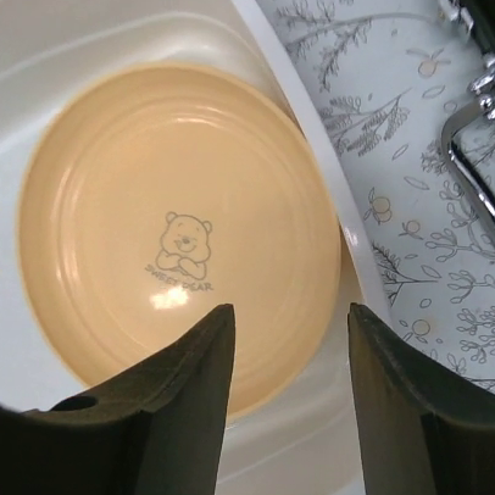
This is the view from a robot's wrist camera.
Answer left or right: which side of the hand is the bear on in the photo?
Left.
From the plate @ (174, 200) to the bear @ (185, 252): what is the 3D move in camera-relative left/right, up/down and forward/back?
Right 0.6 centimeters, then down 3.1 centimeters, then forward 0.2 centimeters.
